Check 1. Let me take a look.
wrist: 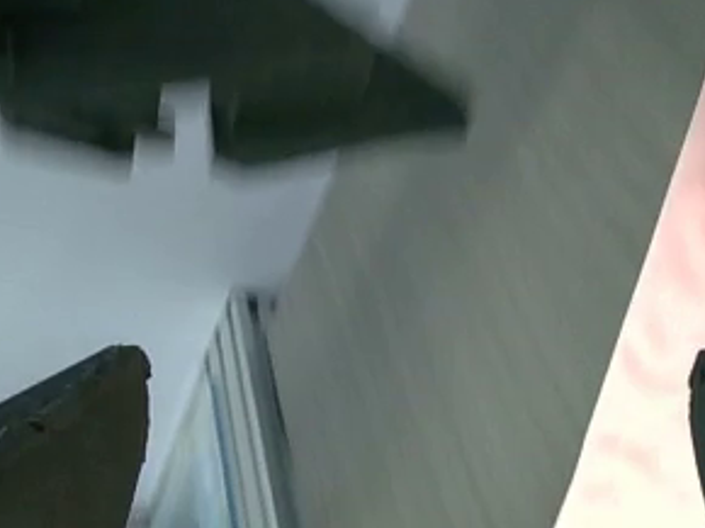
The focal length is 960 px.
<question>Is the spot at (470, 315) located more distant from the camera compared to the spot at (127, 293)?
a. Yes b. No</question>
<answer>b</answer>
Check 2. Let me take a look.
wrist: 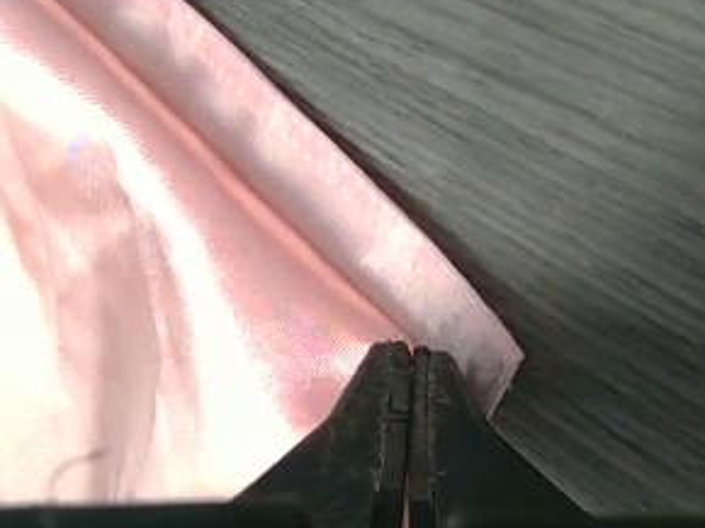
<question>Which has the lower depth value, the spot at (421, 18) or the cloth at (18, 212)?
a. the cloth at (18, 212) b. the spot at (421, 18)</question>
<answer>b</answer>
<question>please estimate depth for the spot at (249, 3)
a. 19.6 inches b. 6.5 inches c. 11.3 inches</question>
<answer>b</answer>
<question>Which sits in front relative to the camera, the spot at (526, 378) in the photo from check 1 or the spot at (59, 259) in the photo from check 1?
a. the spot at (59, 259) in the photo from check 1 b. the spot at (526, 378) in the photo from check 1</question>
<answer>b</answer>
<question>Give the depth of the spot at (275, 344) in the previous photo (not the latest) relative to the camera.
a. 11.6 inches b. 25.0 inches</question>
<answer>b</answer>
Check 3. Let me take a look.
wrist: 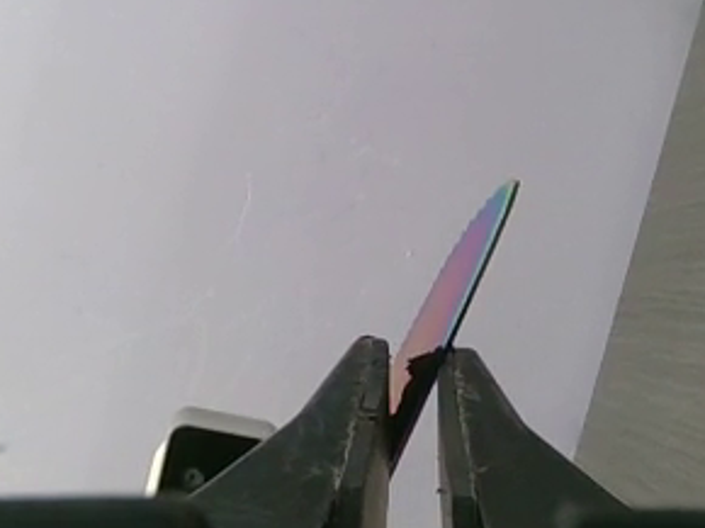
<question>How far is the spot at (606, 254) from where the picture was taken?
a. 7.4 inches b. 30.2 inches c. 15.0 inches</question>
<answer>b</answer>
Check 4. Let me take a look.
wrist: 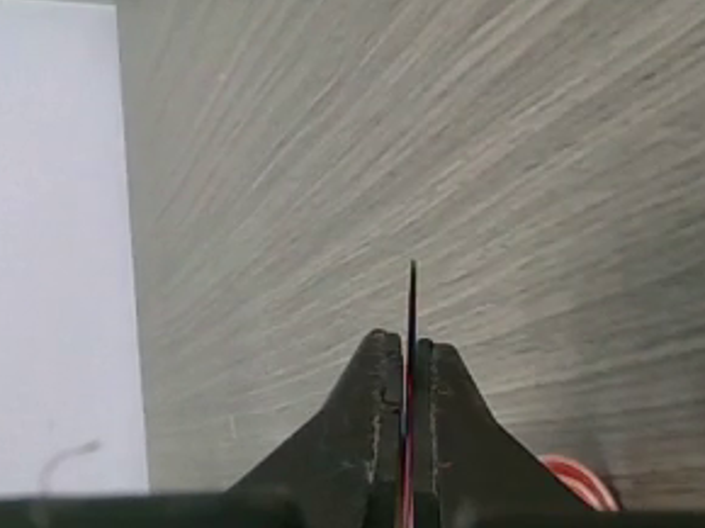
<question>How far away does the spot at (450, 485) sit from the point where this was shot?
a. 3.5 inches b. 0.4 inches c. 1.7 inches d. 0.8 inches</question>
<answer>a</answer>
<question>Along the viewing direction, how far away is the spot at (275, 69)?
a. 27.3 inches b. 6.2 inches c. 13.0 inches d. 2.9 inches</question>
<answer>c</answer>
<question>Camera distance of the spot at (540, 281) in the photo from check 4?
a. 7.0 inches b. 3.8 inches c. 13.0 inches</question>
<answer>a</answer>
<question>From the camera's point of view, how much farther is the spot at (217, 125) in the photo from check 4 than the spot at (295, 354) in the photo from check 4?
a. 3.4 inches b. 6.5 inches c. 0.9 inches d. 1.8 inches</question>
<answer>a</answer>
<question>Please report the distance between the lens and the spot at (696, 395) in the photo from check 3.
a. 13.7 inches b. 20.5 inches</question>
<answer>b</answer>
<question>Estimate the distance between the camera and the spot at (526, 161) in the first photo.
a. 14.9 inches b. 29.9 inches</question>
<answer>a</answer>
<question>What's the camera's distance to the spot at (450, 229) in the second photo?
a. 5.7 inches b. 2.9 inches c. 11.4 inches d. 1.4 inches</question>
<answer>a</answer>
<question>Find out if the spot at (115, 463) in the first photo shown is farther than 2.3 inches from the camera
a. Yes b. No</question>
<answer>a</answer>
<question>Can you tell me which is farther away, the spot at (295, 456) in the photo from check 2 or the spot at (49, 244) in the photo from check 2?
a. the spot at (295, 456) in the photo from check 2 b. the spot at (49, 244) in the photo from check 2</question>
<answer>b</answer>
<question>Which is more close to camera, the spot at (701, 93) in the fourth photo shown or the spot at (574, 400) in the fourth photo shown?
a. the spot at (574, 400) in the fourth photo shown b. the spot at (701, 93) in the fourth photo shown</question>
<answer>b</answer>
